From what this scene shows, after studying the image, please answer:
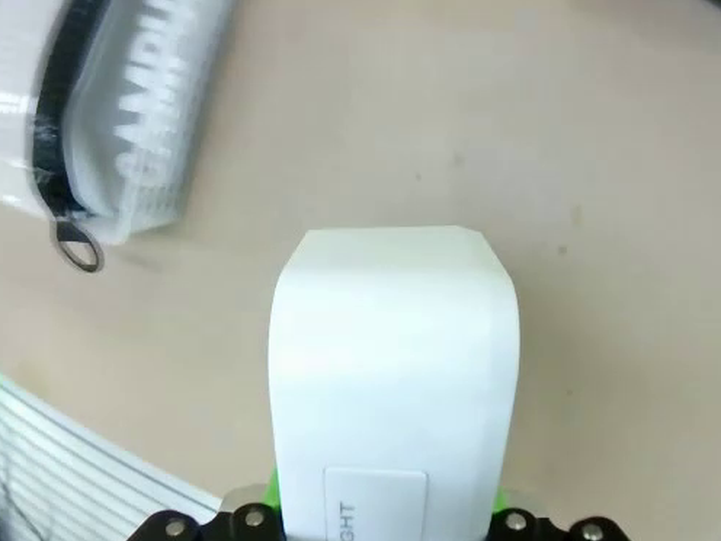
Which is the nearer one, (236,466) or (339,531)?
(339,531)

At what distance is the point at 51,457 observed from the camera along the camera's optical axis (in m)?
0.602

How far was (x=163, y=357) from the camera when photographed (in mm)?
378

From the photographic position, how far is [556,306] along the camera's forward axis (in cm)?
30.9

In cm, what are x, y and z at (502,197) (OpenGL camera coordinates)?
(8.5, 4.4, -30.7)

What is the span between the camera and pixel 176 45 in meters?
0.278

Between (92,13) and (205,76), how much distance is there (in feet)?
0.317

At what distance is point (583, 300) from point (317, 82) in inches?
8.47

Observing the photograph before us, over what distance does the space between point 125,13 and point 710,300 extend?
1.316 feet

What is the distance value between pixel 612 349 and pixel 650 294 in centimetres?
4.3

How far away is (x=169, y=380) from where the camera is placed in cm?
38.0

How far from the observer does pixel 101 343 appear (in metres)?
0.391

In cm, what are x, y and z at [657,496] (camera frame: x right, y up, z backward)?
(21.3, -15.8, -30.9)

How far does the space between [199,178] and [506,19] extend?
22.7 cm

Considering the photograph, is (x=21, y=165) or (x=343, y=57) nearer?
(x=343, y=57)

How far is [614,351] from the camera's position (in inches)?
12.01

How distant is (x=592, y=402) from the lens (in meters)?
0.313

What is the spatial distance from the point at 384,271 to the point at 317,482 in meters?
0.044

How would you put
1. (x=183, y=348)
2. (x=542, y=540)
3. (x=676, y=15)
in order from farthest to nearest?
(x=183, y=348), (x=676, y=15), (x=542, y=540)

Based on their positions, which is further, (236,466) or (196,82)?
(236,466)

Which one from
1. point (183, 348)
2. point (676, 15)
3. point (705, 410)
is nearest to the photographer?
point (676, 15)

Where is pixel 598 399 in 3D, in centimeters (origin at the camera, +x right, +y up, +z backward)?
(15.5, -8.2, -31.2)

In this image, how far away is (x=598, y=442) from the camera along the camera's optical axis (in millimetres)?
316
